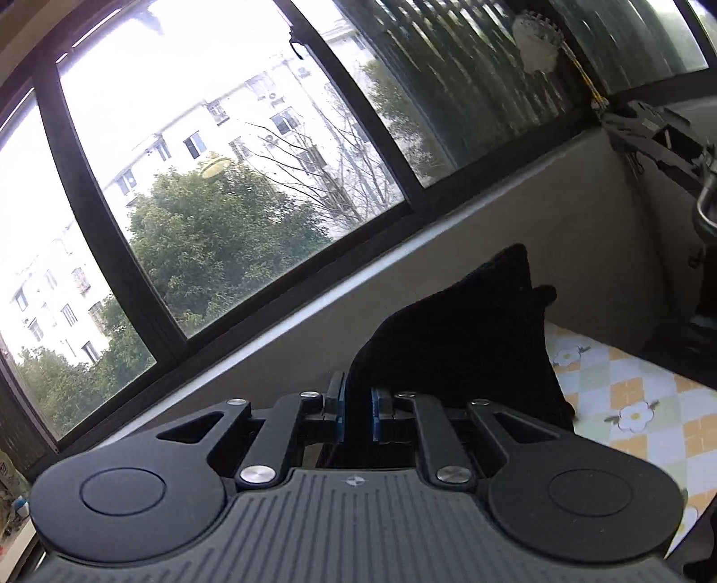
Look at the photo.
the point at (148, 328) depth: 697 mm
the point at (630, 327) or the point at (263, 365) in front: The point at (263, 365)
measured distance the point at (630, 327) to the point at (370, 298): 838 mm
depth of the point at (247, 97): 683 mm
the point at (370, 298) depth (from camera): 638 mm
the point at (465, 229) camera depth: 645 mm
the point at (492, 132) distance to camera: 743 mm
